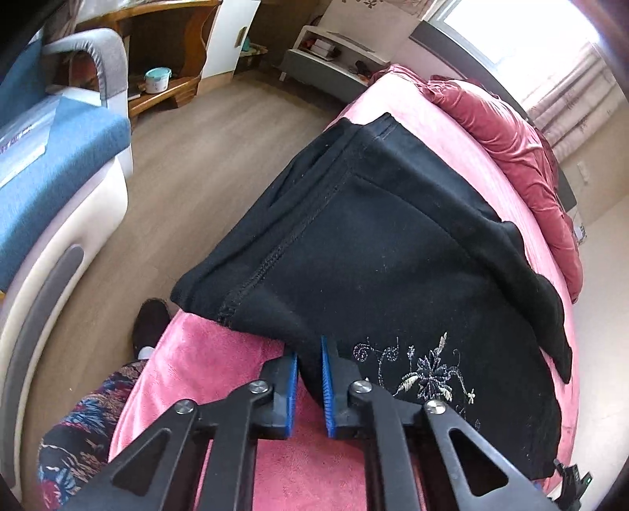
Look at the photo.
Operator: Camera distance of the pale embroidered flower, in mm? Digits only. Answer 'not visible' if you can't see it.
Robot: 147
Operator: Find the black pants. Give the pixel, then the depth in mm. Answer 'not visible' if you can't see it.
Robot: (393, 252), 175 millimetres
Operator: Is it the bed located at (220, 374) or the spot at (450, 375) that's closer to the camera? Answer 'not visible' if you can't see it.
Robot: bed located at (220, 374)
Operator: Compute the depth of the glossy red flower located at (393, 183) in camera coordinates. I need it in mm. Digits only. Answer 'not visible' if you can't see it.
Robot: not visible
